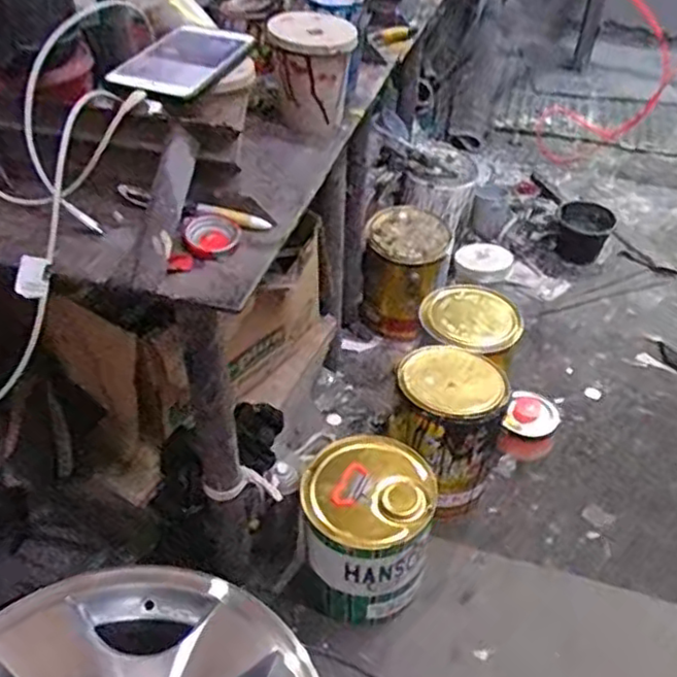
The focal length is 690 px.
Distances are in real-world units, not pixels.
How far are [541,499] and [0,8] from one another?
955mm

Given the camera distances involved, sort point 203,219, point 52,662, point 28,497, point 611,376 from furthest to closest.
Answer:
point 611,376
point 28,497
point 52,662
point 203,219

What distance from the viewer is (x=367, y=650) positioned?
911 mm

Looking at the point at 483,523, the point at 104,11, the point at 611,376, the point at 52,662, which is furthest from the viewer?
the point at 611,376

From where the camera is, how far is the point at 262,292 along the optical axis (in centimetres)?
91.6

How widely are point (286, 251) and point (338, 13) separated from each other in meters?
0.33

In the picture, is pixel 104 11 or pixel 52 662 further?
pixel 104 11

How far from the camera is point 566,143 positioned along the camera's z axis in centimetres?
224.4

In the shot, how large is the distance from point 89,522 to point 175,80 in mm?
624

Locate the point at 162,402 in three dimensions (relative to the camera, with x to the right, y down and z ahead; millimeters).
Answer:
(-231, 84, 913)

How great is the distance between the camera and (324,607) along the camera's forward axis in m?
0.93

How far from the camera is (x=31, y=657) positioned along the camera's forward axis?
27.47 inches

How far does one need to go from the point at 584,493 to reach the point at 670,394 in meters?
0.34

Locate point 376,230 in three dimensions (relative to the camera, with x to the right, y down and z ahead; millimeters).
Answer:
(75, -211, 1365)

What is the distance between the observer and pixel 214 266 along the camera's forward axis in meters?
0.60

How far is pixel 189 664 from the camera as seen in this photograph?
2.333 feet

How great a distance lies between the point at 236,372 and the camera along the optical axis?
1017 millimetres

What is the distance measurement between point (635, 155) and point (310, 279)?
159.5cm

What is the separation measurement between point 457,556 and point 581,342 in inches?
23.84

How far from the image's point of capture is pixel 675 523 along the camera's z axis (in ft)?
3.49

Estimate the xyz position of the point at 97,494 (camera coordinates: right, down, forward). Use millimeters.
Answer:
(-331, 214, 950)

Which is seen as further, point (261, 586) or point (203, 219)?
point (261, 586)

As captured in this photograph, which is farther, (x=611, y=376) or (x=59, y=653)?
(x=611, y=376)
